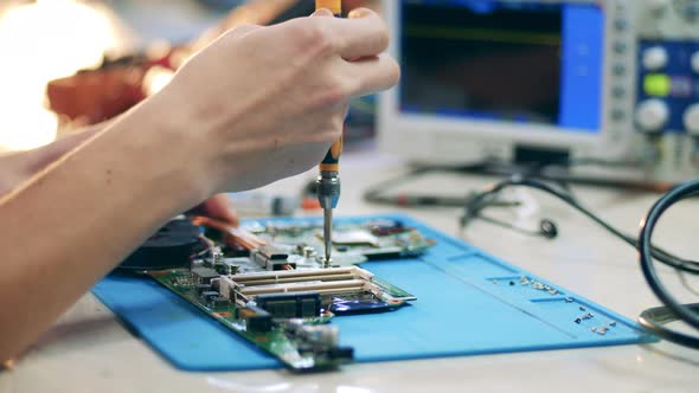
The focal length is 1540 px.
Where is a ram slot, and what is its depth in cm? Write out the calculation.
Location: (305, 288)
Edges: (236, 290), (365, 283)
Apparent size = √((365 − 236)² + (290 − 283)²) = 129 px
Actual size ≈ 7.9 cm
Depth = focal length × actual size ÷ apparent size = 1540 × 7.9 ÷ 129 = 94.3 cm
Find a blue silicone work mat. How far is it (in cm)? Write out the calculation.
Location: (405, 333)
Edges: (121, 319), (652, 337)
Apparent size = √((652 − 121)² + (337 − 319)²) = 531 px
Actual size ≈ 31.2 cm
Depth = focal length × actual size ÷ apparent size = 1540 × 31.2 ÷ 531 = 90.5 cm
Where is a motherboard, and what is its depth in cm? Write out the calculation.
Location: (281, 278)
Edges: (122, 264), (414, 297)
Apparent size = √((414 − 122)² + (297 − 264)²) = 294 px
Actual size ≈ 18.0 cm
Depth = focal length × actual size ÷ apparent size = 1540 × 18.0 ÷ 294 = 94.3 cm
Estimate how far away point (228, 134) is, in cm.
87.7
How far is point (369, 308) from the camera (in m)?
0.910
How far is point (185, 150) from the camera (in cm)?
86.2
